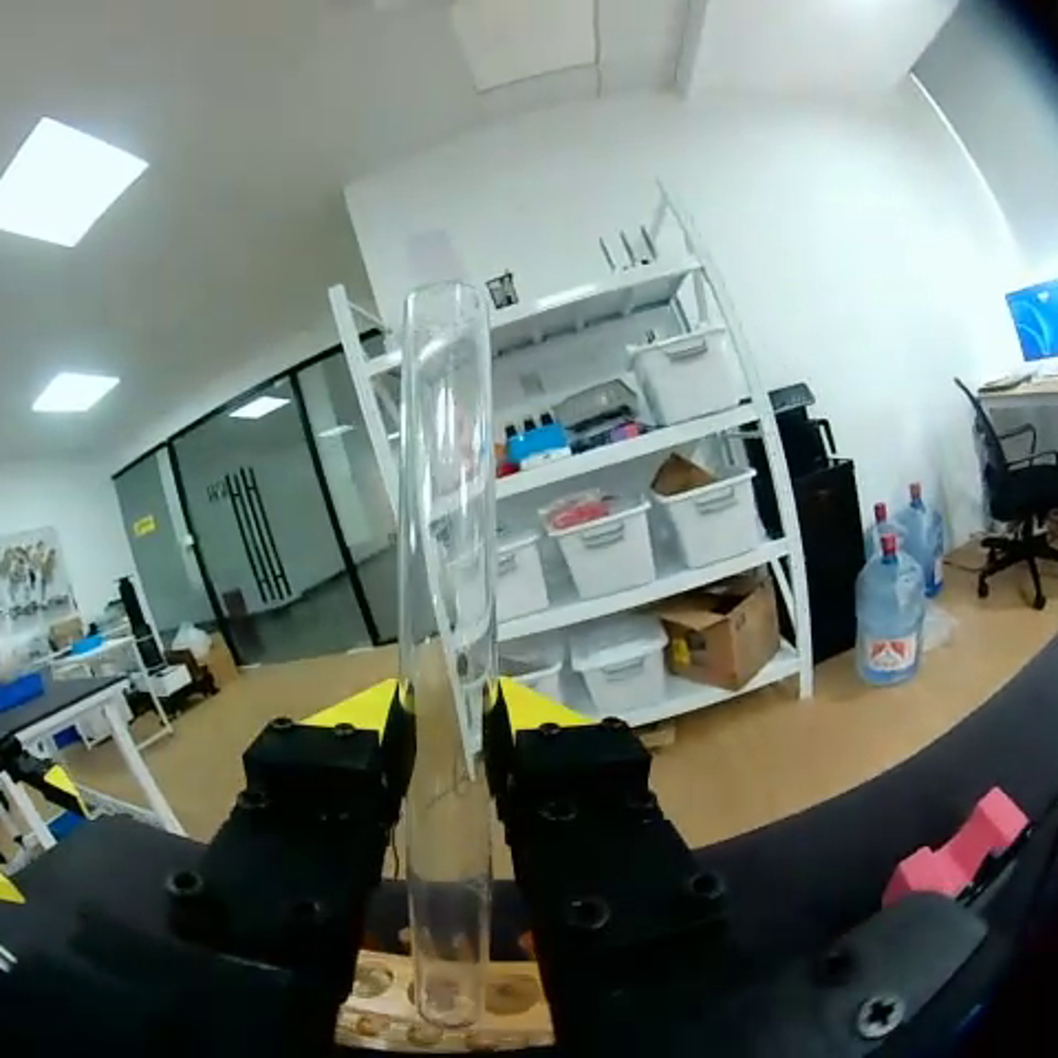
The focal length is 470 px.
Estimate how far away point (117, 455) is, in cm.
396.1
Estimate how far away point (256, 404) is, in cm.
344.8
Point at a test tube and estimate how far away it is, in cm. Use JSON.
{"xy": [446, 620], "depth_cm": 9.5}
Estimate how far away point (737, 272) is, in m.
1.50
